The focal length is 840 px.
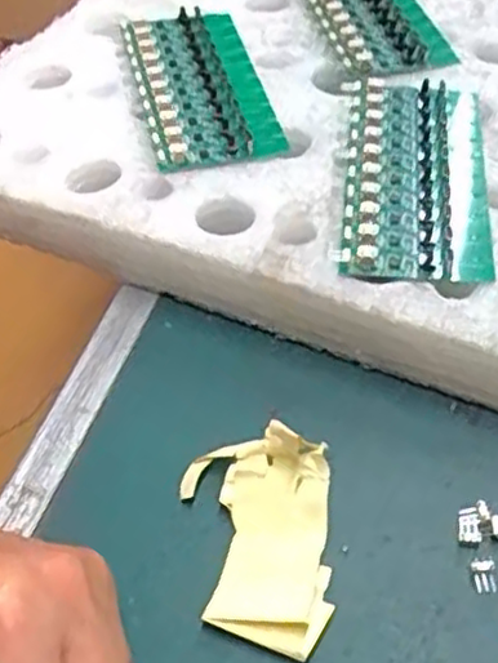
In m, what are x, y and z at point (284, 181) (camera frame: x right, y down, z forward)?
(0.016, -0.068, 0.391)

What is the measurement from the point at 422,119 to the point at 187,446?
7.79 inches

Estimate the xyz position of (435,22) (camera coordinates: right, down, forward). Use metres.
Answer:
(0.107, -0.176, 0.495)

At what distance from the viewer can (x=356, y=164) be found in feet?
1.258

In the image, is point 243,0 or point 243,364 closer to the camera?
point 243,364

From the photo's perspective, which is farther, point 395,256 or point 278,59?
point 278,59

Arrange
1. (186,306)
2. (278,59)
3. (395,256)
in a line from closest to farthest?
(395,256) < (186,306) < (278,59)

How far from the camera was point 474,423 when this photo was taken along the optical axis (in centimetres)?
33.2

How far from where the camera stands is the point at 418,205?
1.206 feet

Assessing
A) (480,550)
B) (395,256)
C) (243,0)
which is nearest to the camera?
(480,550)

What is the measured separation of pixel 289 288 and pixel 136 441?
0.088m

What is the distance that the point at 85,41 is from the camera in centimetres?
48.0

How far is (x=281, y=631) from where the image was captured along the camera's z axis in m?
0.265

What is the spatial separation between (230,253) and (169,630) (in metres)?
0.155

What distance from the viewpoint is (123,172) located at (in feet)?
1.322

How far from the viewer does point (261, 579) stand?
279 millimetres

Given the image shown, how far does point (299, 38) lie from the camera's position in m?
0.476

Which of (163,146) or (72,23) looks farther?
(72,23)

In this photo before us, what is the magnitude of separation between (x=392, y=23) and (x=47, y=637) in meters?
0.387

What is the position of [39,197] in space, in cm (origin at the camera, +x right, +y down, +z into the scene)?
(-9.5, -6.0, 39.0)

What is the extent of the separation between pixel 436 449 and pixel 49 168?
0.737 feet

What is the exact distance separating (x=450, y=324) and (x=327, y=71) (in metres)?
0.187

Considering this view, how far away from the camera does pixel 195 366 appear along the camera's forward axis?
0.361m
